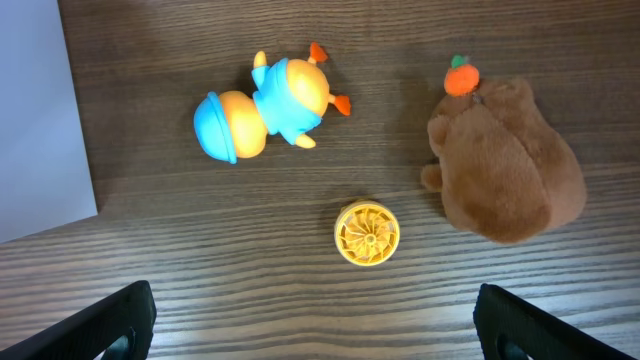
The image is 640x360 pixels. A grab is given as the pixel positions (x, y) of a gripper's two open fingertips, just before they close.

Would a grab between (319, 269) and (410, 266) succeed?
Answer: No

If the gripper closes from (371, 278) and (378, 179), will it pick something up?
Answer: Yes

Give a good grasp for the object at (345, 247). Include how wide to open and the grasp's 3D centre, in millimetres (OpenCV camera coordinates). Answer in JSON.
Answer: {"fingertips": [[327, 251], [400, 206]], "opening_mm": 72, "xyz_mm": [39, 42, 270]}

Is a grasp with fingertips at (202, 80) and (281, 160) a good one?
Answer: Yes

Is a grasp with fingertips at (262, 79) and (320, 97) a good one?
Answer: No

